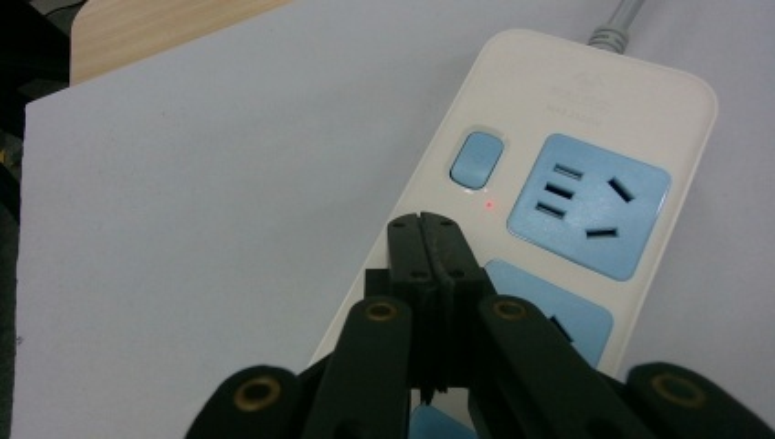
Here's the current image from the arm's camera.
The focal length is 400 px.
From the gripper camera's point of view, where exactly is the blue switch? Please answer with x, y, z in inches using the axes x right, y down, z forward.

(1.0, -0.7, 4.6)

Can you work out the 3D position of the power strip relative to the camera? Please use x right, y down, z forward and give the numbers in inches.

(2.2, -0.5, 4.3)

